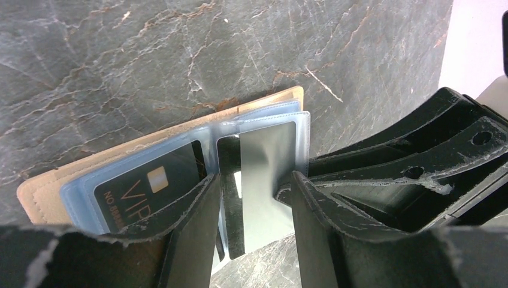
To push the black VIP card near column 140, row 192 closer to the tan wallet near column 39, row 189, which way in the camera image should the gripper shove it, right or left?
left
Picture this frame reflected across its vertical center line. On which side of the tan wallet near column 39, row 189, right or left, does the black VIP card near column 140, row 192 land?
left
